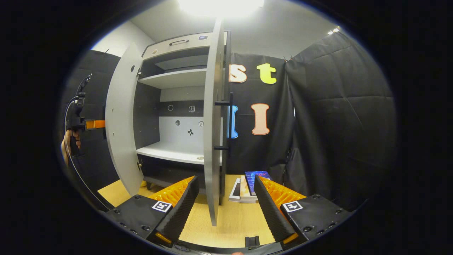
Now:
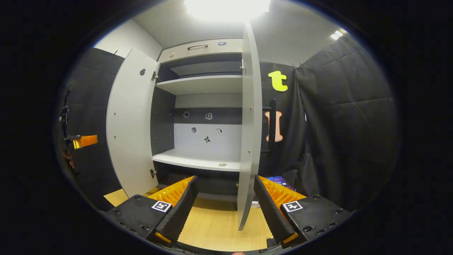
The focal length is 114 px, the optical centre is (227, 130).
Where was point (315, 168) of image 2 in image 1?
[302, 163]
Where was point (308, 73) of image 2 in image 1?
[298, 66]
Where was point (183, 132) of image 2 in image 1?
[168, 125]
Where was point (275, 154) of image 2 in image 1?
[261, 148]
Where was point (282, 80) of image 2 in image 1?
[271, 72]
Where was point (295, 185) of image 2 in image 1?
[283, 181]
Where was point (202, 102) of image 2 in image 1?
[186, 95]
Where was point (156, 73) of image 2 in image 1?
[140, 70]
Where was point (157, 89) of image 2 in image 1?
[140, 85]
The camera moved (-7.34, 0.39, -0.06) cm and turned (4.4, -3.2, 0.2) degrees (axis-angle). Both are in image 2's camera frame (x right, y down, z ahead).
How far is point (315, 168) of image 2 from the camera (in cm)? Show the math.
Same point in image 1: (302, 163)
Lens distortion: too large to triangulate
Estimated depth: about 74.9 cm
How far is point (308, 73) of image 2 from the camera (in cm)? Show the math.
Same point in image 1: (298, 66)
Lens distortion: too large to triangulate
Estimated depth: about 72.9 cm
